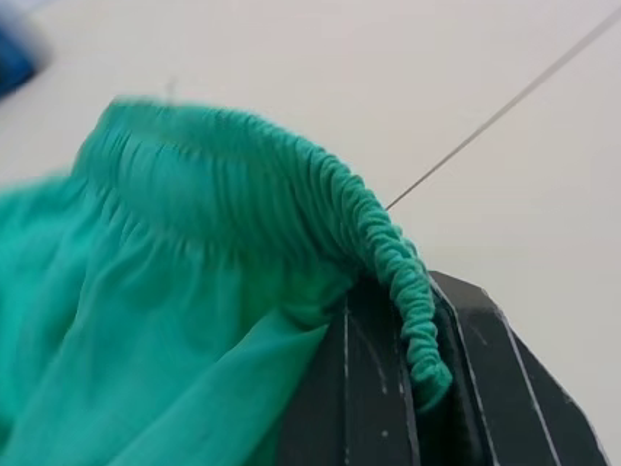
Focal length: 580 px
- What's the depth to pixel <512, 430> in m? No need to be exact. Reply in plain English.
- That's 0.06 meters.
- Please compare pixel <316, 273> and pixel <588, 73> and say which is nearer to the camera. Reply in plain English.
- pixel <316, 273>
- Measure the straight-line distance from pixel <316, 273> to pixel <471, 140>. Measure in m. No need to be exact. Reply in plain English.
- Just about 0.21 meters.
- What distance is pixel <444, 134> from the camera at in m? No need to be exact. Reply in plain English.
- Estimated at 0.29 meters.
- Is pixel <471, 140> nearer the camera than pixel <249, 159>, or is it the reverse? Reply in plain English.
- Pixel <249, 159> is nearer the lens.
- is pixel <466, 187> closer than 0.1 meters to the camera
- No.
